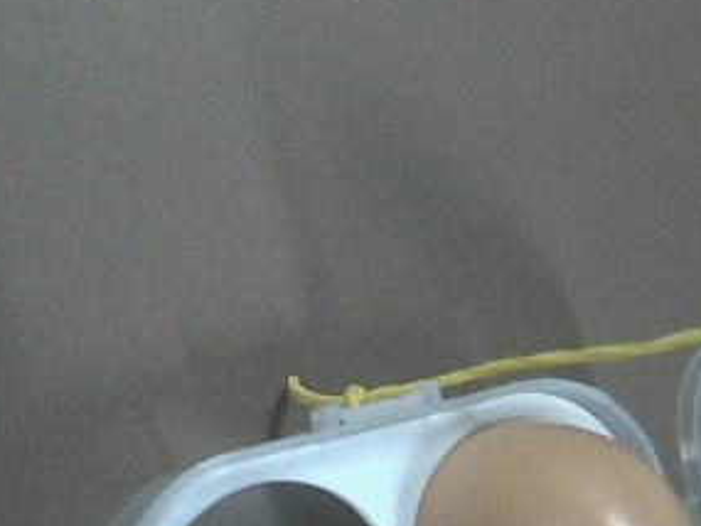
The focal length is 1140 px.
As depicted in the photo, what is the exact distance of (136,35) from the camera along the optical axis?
22.6 cm

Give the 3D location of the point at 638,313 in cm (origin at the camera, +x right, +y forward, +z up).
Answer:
(6.4, 26.0, -1.1)

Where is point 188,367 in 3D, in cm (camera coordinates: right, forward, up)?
(-3.1, 21.7, -2.0)

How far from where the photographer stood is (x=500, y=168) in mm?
254

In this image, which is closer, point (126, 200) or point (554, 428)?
point (554, 428)

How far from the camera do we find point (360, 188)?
0.239m

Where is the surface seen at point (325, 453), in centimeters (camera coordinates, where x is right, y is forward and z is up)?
(-0.4, 19.0, -3.1)

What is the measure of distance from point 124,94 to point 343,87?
0.047m

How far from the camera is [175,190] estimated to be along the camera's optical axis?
0.223 meters

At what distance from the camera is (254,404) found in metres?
0.220

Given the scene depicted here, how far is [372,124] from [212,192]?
0.040m

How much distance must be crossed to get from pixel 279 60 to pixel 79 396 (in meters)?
0.081

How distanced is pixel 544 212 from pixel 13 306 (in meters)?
0.117

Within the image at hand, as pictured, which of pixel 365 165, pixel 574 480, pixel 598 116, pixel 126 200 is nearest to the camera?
pixel 574 480

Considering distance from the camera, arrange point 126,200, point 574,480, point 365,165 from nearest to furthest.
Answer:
1. point 574,480
2. point 126,200
3. point 365,165

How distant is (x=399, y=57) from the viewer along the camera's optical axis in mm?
249

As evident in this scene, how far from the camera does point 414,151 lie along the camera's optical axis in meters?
0.246

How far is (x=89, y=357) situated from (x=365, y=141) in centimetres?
7.4

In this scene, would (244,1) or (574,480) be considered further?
(244,1)

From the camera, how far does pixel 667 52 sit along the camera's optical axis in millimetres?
279

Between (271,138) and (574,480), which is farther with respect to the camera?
(271,138)

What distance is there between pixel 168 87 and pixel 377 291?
0.195ft

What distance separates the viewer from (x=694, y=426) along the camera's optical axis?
0.207m
